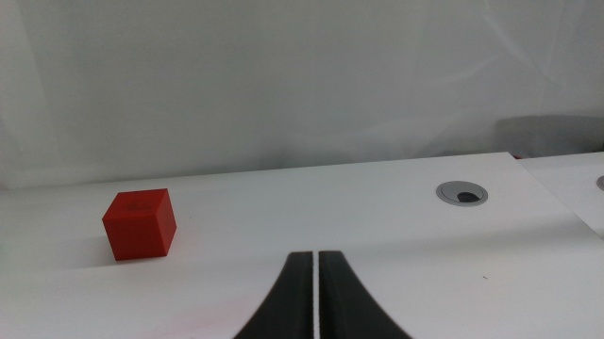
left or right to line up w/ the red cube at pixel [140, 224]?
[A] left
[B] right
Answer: [A] left
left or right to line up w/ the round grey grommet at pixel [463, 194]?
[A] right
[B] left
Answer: [A] right
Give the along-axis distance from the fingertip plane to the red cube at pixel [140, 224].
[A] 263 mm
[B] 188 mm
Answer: [A] 263 mm
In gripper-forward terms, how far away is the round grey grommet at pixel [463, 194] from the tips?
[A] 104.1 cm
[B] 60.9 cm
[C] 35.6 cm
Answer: [C] 35.6 cm
